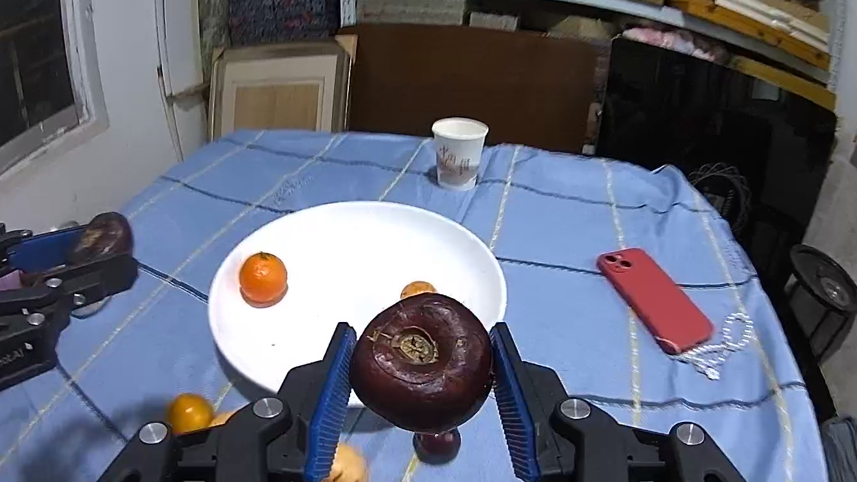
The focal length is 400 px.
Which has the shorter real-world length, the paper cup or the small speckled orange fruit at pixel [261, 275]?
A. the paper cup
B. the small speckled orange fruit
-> B.
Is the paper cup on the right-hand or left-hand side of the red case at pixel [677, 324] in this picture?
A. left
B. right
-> A.
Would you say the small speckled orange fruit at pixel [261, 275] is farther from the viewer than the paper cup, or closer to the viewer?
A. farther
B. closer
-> B.
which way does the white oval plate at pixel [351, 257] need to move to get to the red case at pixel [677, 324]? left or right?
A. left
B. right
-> B.
